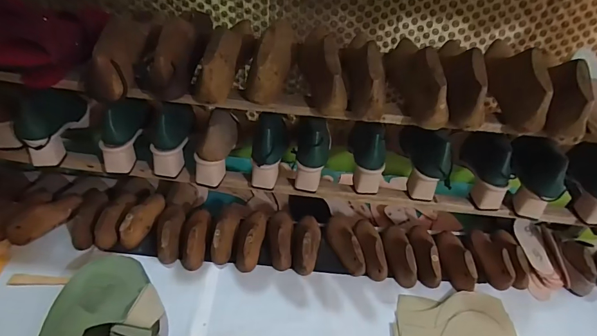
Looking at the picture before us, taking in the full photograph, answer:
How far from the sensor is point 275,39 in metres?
0.598

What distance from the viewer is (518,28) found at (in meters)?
0.826

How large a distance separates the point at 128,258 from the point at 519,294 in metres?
0.730

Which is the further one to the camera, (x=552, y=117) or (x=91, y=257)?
(x=91, y=257)

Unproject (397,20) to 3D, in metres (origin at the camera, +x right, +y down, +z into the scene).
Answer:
(0.223, -0.331, 0.835)

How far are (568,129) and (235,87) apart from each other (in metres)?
0.506

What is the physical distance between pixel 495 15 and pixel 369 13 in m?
0.272

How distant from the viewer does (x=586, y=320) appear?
2.224 ft

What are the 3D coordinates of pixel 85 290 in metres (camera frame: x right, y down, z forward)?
(-0.346, 0.199, 0.604)

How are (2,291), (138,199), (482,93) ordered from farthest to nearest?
(138,199) > (2,291) > (482,93)

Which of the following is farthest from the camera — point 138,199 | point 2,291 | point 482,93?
point 138,199

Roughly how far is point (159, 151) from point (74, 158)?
19.3 centimetres

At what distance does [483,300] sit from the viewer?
0.682 m

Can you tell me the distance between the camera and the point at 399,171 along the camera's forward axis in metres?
1.064

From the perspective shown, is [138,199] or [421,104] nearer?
[421,104]

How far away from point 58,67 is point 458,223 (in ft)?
3.223

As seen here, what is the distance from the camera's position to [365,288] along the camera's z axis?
0.703 metres

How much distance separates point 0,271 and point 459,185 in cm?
108.8

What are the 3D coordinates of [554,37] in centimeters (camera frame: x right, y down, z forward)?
(57.4, -29.2, 83.3)

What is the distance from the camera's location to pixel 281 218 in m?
0.766

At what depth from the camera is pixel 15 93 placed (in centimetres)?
61.3

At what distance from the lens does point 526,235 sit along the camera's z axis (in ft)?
2.596

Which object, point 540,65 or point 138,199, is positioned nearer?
point 540,65
